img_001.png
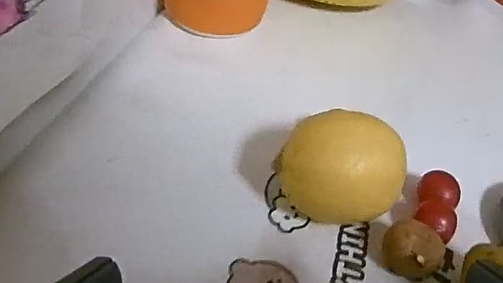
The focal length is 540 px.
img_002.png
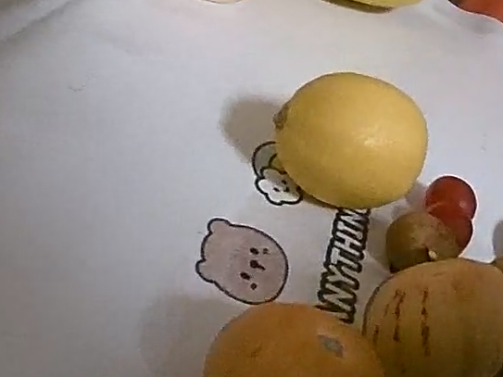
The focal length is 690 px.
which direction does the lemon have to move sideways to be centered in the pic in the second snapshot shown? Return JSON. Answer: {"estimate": "left"}
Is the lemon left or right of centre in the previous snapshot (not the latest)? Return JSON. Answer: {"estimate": "right"}
